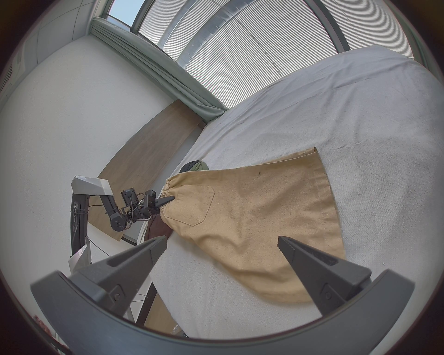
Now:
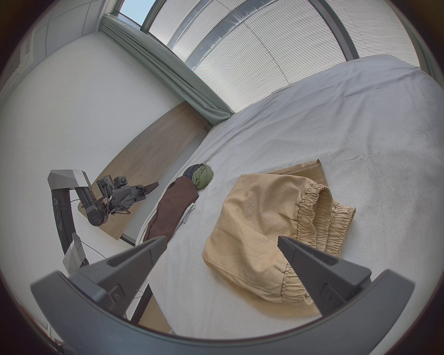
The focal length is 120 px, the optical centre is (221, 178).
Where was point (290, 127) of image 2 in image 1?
[281, 120]
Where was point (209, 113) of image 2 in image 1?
[202, 111]
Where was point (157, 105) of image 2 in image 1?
[150, 105]
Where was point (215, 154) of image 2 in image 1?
[210, 151]
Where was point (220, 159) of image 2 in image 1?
[215, 155]
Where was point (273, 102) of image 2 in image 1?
[265, 96]
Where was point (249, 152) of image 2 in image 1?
[242, 147]
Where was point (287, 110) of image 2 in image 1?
[278, 104]
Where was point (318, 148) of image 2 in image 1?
[307, 138]
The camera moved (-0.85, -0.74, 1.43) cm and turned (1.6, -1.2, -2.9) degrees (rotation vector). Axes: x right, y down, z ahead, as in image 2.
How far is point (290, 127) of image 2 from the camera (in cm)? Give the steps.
Same point in image 1: (281, 120)
Lens distortion: too large to triangulate
Estimated depth ~ 36.1 cm
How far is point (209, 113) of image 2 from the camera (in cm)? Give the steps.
Same point in image 1: (202, 111)
Lens distortion: too large to triangulate
Estimated depth ~ 120.8 cm
